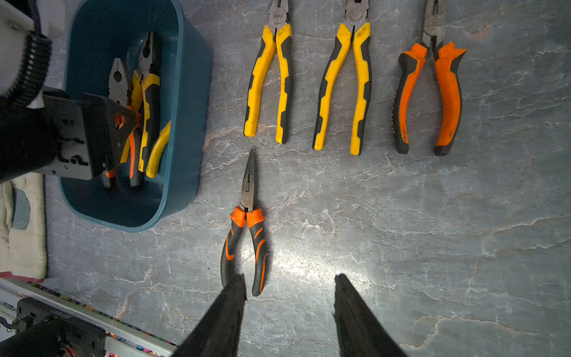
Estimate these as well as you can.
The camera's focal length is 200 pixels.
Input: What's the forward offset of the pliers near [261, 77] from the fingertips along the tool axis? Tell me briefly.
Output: 19.5 centimetres along the approach axis.
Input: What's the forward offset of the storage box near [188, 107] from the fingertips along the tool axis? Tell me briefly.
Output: 16.6 centimetres along the approach axis.
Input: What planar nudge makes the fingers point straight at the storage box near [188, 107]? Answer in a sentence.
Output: Adjust 11.1 centimetres left and 4.9 centimetres up.
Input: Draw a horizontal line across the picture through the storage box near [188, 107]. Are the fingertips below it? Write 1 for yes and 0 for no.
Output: 1.
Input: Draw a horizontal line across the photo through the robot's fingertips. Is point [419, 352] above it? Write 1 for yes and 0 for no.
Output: 0.
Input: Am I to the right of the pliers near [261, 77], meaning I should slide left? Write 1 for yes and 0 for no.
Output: 1
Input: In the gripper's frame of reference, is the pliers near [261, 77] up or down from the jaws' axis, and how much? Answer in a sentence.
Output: Move 7.7 centimetres up.
